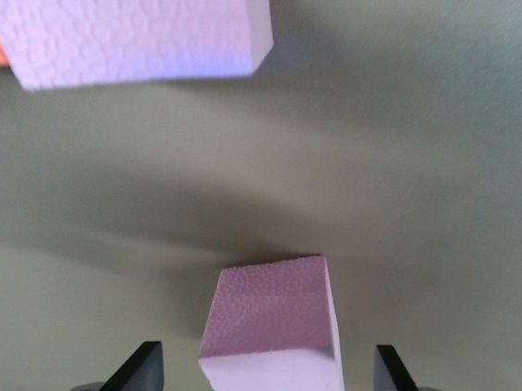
After swapping the pink block seen at (268, 359) with the purple block seen at (58, 42), is the pink block seen at (268, 359) on the left or right side of the purple block seen at (58, 42), as seen by the camera?
Answer: Left.
Sorting items by how far they are from the camera, farthest first, does the pink block seen at (268, 359) come after the purple block seen at (58, 42)?
Answer: No.
If motion from the purple block seen at (58, 42)'s position to the pink block seen at (268, 359)'s position continued one more equal step, would it end up to the right or left of the pink block seen at (268, 359)?
Answer: Right.
To bring the camera into contact with one of the purple block seen at (58, 42) or the pink block seen at (268, 359), which needs more travel?
Answer: The pink block.
A curtain is lowered over the photo from its top edge. Which of the purple block seen at (58, 42) or the pink block seen at (268, 359) gets covered first?
Answer: The purple block.
